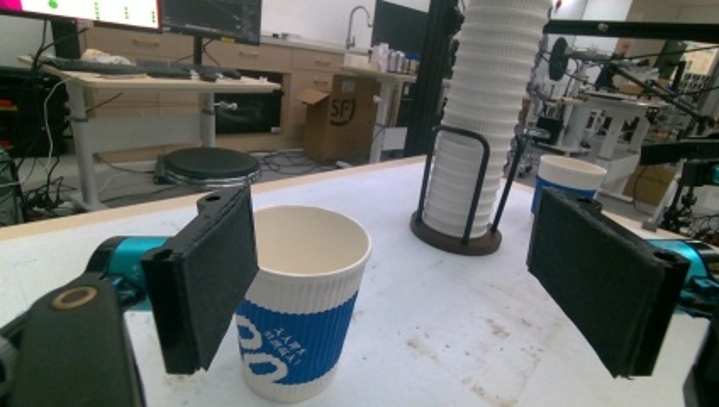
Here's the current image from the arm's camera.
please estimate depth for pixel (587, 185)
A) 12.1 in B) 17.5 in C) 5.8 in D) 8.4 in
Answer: B) 17.5 in
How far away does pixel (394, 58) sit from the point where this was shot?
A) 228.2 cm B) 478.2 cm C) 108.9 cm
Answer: A) 228.2 cm
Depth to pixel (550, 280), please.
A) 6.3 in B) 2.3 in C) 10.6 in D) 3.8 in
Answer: D) 3.8 in
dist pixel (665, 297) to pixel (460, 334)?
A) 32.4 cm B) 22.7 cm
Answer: B) 22.7 cm
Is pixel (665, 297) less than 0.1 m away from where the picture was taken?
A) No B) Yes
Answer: B) Yes
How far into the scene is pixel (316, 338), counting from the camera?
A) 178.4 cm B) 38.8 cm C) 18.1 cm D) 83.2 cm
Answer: C) 18.1 cm
